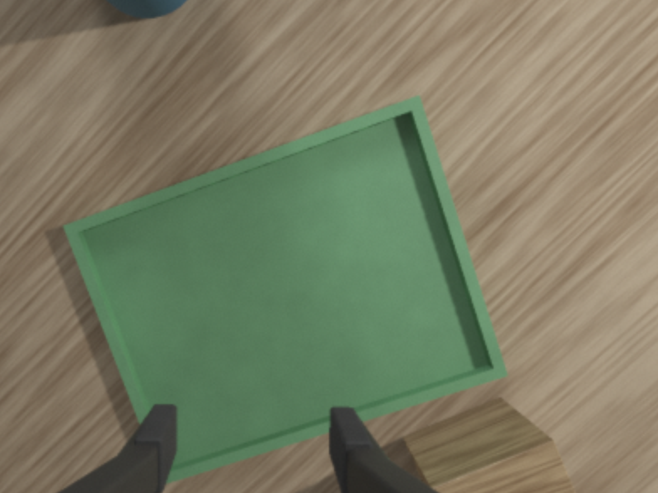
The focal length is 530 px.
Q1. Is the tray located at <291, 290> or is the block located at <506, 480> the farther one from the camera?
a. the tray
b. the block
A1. a

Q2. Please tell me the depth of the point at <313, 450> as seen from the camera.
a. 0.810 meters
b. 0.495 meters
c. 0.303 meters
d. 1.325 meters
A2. c

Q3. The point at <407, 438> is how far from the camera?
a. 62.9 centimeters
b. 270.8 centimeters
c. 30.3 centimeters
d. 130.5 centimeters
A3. c

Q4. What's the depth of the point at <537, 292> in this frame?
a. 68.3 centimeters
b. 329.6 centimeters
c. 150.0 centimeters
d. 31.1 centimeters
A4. d

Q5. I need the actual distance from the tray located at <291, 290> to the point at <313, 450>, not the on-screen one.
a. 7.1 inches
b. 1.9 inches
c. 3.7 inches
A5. c

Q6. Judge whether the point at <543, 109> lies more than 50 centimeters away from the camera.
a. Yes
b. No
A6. b

